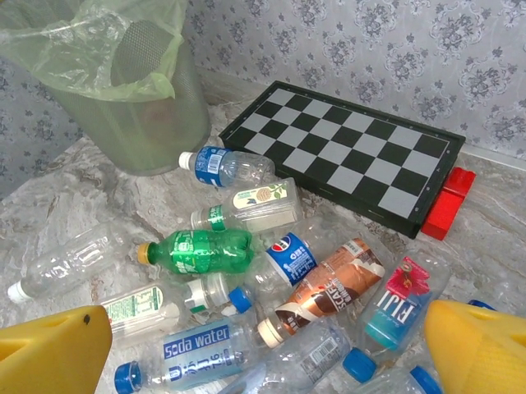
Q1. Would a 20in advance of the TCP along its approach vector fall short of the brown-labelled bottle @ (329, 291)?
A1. no

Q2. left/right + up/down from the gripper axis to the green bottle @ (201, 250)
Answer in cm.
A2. In gripper coordinates, pointing the fingers straight at the green bottle @ (201, 250) calls for a shift of 8cm left and 17cm down.

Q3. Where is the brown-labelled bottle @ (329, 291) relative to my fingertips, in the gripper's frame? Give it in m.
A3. Move the gripper 0.07m right, 0.18m down and 0.21m forward.

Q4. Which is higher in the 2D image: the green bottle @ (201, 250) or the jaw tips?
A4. The green bottle @ (201, 250) is higher in the 2D image.

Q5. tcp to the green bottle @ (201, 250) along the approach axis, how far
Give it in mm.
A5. Approximately 281mm.

